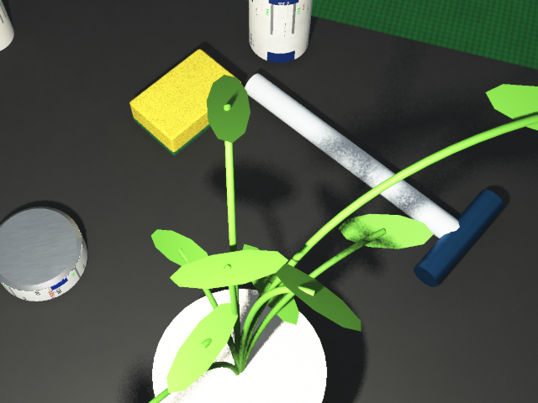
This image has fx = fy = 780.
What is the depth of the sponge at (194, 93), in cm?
81.2
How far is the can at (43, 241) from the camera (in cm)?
72.2
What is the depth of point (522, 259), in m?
0.75
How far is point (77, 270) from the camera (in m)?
0.71
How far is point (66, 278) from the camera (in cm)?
70.3
